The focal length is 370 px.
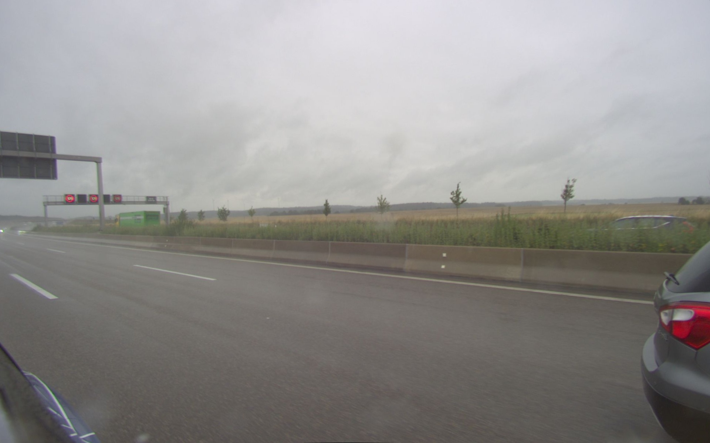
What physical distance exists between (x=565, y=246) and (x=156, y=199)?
260 feet

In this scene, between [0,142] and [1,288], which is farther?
[0,142]

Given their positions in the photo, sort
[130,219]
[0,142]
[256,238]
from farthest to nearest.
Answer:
[130,219] > [0,142] > [256,238]

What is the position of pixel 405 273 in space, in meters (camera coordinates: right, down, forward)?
(1.73, 1.61, 11.53)

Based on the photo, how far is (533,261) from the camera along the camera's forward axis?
366 inches

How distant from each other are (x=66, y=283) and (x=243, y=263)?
659 centimetres

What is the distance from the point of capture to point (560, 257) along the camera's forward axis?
29.2 ft

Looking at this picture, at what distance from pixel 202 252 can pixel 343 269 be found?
10.9 m

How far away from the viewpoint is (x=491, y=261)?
10.0m

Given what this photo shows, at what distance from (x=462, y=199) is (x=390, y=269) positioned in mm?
27758

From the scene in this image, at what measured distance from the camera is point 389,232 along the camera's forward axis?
13.1 m

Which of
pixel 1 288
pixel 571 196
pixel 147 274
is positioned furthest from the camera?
pixel 571 196

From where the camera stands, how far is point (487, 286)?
8.80 metres

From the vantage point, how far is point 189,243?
22.0 meters

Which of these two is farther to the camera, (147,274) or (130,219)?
(130,219)

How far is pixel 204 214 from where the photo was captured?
258 ft

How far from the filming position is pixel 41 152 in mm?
34840

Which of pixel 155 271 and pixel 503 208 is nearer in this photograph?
pixel 503 208

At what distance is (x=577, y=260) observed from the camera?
28.7 ft

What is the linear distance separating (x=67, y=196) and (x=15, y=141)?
3537cm

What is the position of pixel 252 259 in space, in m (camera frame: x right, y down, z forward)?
(-4.55, 1.78, 17.29)

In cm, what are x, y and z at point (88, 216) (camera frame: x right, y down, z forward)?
(-4653, -60, 6570)

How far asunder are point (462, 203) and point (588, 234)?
94.4 ft
